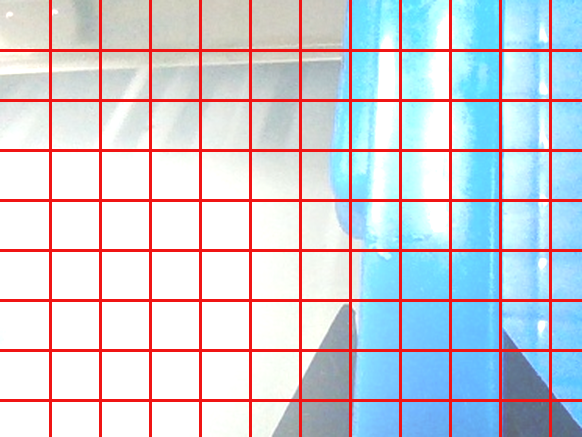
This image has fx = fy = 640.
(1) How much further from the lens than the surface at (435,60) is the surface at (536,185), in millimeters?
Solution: 145 millimeters.
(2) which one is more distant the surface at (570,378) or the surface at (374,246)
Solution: The surface at (570,378).
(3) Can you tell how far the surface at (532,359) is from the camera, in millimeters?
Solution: 206 millimeters.
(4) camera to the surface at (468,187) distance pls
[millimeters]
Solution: 70 millimeters.
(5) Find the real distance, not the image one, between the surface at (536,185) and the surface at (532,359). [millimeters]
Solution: 60 millimeters.
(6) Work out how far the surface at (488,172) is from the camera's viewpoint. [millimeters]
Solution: 70 millimeters.
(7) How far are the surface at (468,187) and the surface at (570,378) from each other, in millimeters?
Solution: 159 millimeters.
